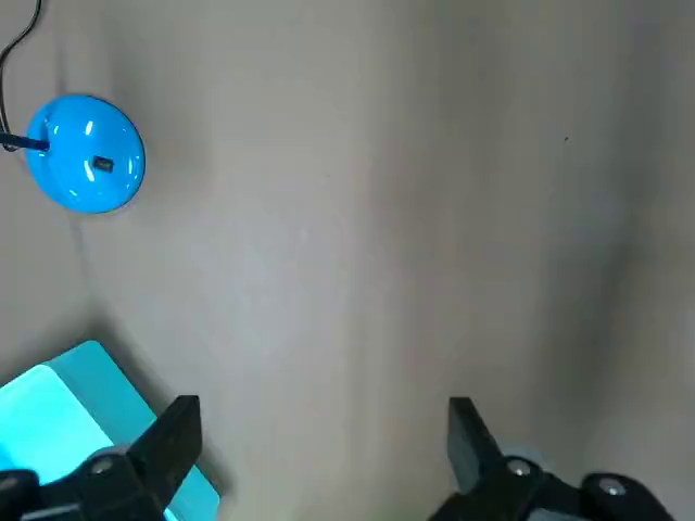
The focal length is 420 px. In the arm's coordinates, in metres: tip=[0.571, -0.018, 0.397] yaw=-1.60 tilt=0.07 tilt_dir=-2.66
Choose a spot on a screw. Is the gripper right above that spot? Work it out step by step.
Screw: pixel (609, 485)
Where the gripper would land: (337, 248)
Gap right in the picture ≈ 0.063 m
Gap up in the picture ≈ 0.016 m (as if seen from straight overhead; perspective puts the point's pixel below the landing spot)
Picture right, in the arm's axes = (cos(yaw), sin(yaw)) = (cos(-1.60), sin(-1.60)) = (-0.029, -1.000)
Picture up, in the arm's axes = (-sin(yaw), cos(yaw)) = (1.000, -0.029)
Move = gap right · picture right + gap up · picture up = 0.063 · (-0.029, -1.000) + 0.016 · (1.000, -0.029) = (0.014, -0.063) m
Target = tip + move = (0.571, -0.018) + (0.014, -0.063) = (0.585, -0.081) m
Distance to move = √(0.014² + (-0.063)²) = 0.065 m
Lined up (within 0.02 m)? 0.065 ≥ 0.02, so no
